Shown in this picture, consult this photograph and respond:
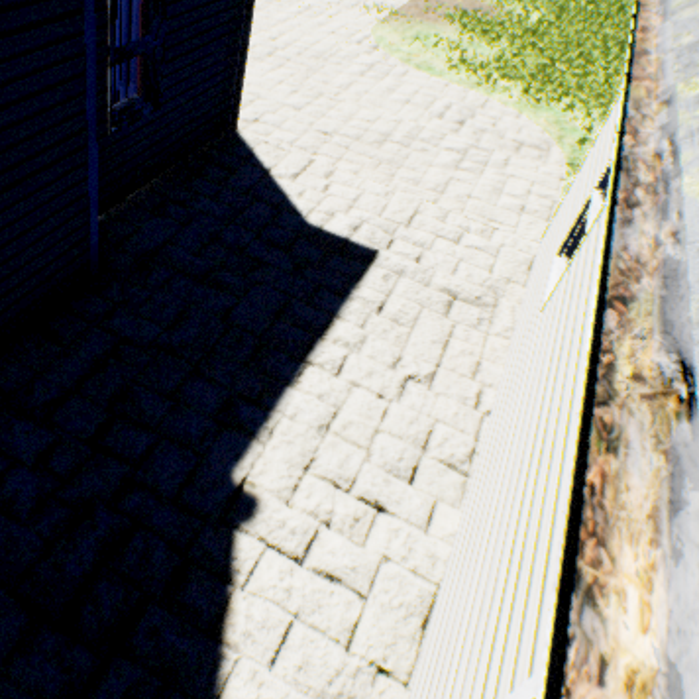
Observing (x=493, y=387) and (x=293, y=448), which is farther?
(x=493, y=387)

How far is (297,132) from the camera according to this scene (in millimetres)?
9709

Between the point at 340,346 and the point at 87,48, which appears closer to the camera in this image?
the point at 87,48

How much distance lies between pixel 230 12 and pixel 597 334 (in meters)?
7.72

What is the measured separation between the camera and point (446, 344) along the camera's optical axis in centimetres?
691

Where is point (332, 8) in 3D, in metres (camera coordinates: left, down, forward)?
(0.44, -8.43, 14.98)

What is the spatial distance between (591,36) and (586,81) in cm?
411

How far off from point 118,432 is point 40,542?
107 cm

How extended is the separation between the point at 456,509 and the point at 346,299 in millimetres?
2589

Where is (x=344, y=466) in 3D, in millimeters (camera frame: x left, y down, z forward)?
(81, 963, 5451)

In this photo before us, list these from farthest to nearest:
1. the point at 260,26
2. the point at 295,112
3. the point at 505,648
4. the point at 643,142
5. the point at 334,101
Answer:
the point at 260,26 > the point at 334,101 > the point at 295,112 > the point at 643,142 > the point at 505,648

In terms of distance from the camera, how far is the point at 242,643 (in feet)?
13.9

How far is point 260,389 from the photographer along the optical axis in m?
5.78

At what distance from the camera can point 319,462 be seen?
5.40 metres

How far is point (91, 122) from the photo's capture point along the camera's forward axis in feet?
16.8

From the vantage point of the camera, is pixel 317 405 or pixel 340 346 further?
pixel 340 346

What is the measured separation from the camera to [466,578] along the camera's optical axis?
4.21m

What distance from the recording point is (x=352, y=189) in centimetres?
881

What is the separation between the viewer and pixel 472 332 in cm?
716

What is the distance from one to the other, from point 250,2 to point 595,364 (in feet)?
26.3

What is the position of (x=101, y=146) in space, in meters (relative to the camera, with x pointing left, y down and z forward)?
(2.73, -2.24, 6.41)

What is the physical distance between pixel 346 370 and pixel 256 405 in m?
1.05

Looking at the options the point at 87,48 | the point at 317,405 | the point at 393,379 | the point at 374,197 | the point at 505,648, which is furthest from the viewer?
the point at 374,197
